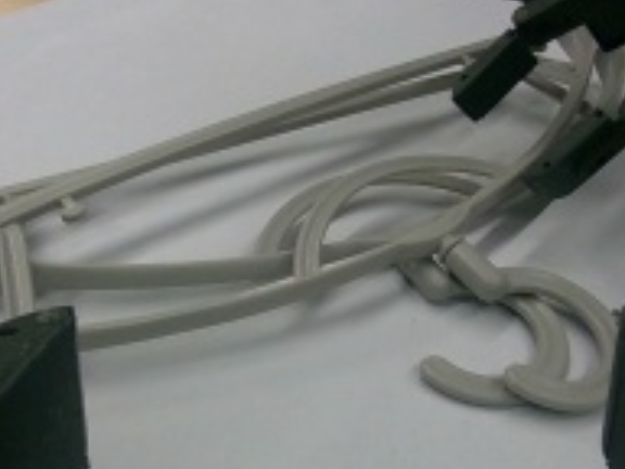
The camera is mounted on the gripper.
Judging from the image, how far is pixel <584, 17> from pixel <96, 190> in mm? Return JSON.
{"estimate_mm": 229}
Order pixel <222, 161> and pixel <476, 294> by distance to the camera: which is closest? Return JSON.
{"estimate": "pixel <476, 294>"}
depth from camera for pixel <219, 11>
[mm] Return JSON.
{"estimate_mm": 524}
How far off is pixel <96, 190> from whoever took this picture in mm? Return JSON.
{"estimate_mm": 326}
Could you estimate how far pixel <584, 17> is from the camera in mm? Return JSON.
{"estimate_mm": 317}
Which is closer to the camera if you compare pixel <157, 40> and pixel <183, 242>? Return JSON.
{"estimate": "pixel <183, 242>"}
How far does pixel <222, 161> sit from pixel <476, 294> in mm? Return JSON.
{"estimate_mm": 153}
